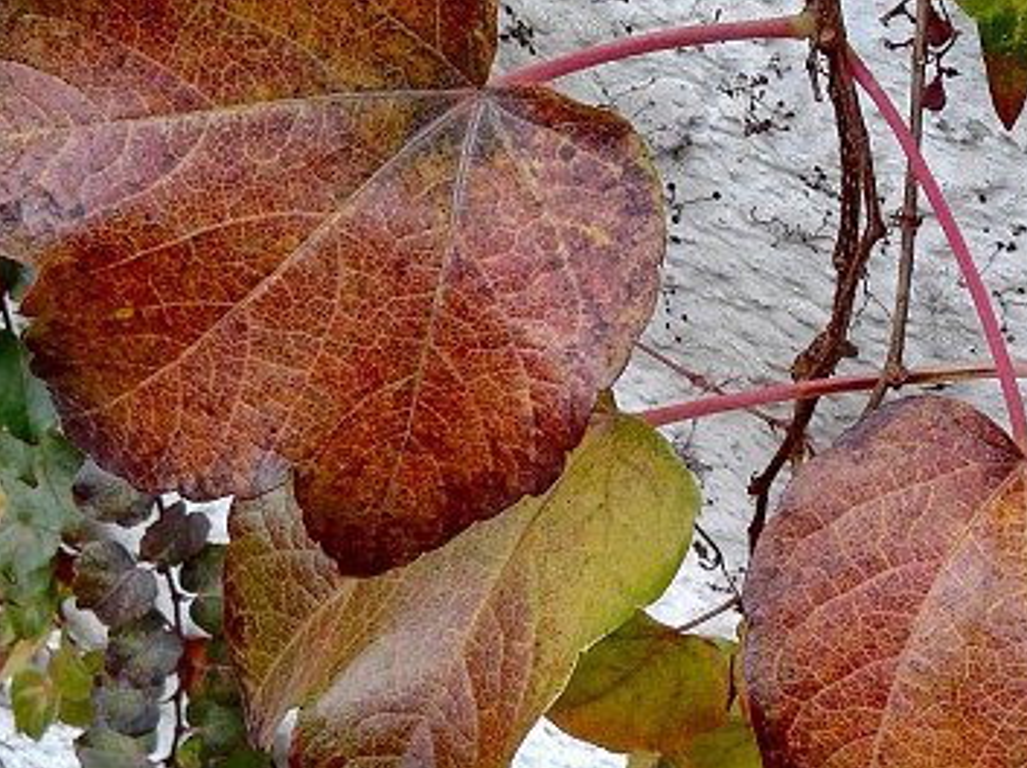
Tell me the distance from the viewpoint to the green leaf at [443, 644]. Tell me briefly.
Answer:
Depth: 346mm.
